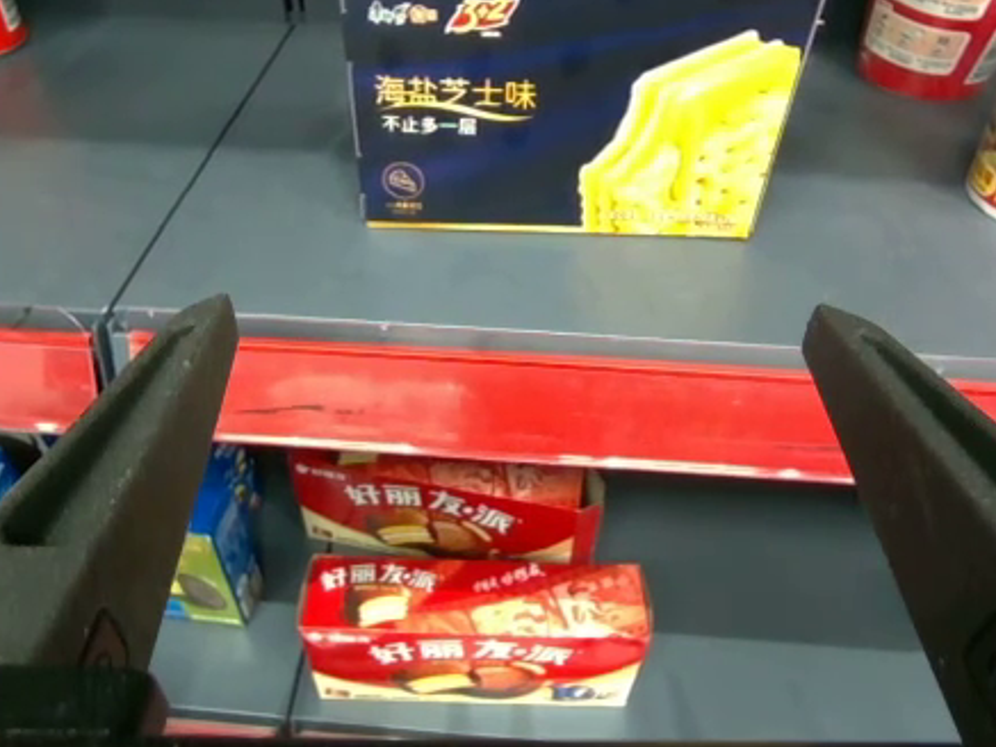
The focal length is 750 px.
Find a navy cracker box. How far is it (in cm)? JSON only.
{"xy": [580, 85], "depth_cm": 27.9}
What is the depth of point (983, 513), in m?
0.081
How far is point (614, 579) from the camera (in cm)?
52.0
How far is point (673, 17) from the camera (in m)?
0.263
